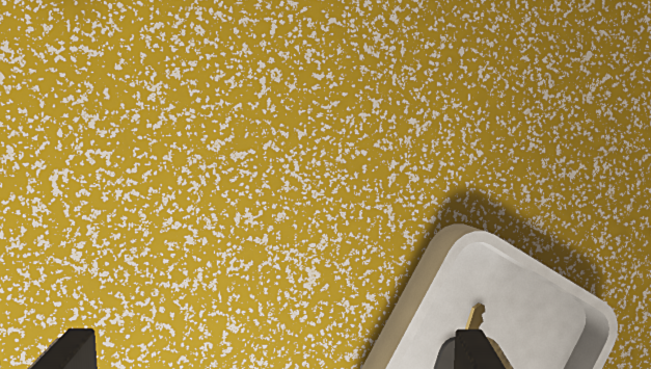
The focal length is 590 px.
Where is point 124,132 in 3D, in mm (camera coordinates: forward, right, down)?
(243, -84, -22)

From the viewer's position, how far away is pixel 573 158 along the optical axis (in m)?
0.304

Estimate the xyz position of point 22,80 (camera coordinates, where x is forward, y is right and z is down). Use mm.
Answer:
(230, -120, -41)

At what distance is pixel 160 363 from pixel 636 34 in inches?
11.24

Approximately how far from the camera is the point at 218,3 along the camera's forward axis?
248mm

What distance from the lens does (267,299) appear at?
267mm

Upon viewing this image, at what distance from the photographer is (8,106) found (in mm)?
230

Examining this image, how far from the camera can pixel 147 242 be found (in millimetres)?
250

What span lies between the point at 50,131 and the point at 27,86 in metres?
0.019

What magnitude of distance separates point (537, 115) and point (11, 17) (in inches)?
9.49

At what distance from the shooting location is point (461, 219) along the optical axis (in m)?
0.290

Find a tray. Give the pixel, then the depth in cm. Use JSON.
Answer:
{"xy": [515, 316], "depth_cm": 30.0}

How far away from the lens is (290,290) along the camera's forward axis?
0.884ft

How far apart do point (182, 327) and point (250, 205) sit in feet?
0.199

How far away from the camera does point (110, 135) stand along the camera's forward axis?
241 mm
